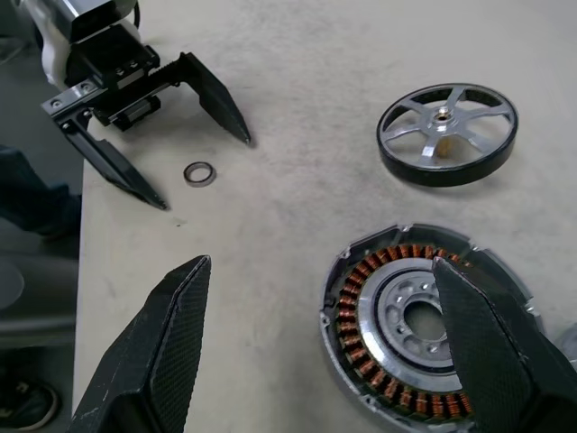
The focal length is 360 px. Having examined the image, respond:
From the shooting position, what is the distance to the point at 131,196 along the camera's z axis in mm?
179

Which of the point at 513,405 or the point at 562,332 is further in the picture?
the point at 562,332

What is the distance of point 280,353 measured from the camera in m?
0.130

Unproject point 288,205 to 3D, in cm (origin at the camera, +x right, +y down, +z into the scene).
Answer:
(0.2, -0.5, 17.0)

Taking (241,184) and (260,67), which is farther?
(260,67)

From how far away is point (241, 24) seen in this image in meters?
0.284

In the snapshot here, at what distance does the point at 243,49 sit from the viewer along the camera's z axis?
26.1 centimetres

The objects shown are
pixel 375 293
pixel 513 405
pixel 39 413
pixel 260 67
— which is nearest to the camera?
pixel 513 405

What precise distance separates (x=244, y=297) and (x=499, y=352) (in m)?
0.095

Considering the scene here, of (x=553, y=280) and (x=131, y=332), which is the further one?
(x=553, y=280)

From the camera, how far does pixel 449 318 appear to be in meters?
0.093

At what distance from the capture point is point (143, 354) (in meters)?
0.061

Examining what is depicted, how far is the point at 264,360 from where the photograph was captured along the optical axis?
5.06 inches

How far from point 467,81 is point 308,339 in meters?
0.186

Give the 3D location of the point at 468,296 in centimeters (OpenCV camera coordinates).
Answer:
(4.2, 1.8, 8.1)

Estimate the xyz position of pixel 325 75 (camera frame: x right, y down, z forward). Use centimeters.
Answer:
(2.7, -9.2, 23.3)

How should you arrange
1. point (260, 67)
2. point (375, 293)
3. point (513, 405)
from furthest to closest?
point (260, 67)
point (375, 293)
point (513, 405)

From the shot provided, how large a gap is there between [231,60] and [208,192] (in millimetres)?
124

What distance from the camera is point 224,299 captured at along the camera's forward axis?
0.471ft

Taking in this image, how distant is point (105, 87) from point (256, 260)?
0.386 feet

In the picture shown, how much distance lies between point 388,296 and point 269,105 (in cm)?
13.9

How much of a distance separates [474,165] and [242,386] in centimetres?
12.5

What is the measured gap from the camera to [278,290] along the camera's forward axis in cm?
14.5
